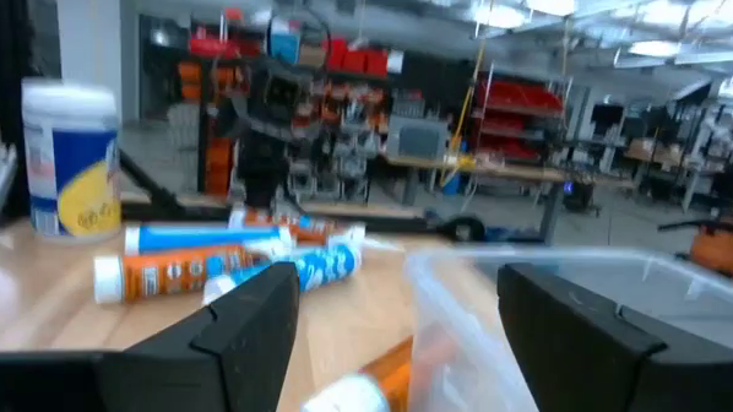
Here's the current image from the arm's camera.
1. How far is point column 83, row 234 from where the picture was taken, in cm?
55.0
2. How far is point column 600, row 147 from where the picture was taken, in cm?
514.5
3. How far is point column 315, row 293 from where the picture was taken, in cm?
51.8
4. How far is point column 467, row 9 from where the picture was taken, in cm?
505.7
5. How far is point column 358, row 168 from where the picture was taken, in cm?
242.6
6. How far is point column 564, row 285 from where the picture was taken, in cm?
8.6
